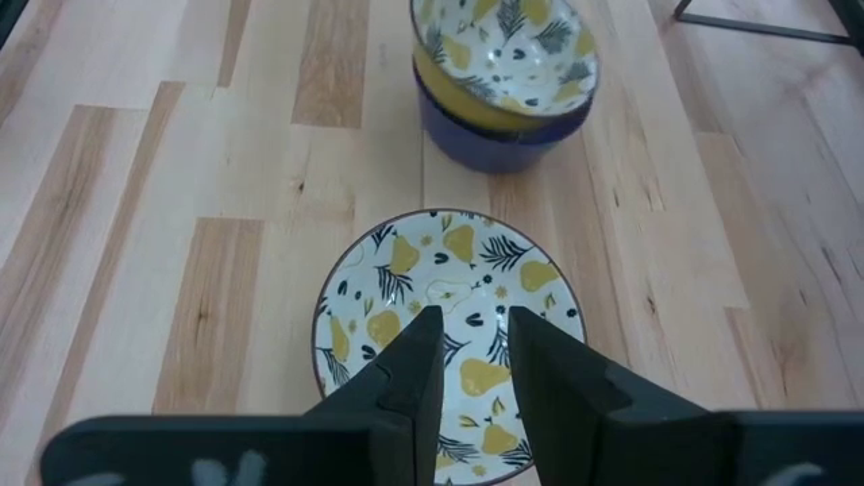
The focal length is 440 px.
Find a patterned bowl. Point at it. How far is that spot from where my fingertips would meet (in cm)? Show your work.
Where the fingertips would meet: pixel (476, 319), depth ≈ 10.9 cm
Patterned bowl: pixel (505, 56), depth ≈ 28.0 cm
Forward = object depth - fingertip depth = 28.0 - 10.9 = 17.1 cm
Right of the fingertips ≈ 3.6 cm
Down from the fingertips ≈ -13.9 cm
Total distance = √(forward² + right² + down²) = √(17.1² + 3.6² + (-13.9)²) = 22.3 cm
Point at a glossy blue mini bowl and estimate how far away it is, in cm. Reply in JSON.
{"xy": [496, 153], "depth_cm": 27.3}
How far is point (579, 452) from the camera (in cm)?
6.6
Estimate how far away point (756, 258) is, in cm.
31.0
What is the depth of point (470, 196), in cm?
29.3
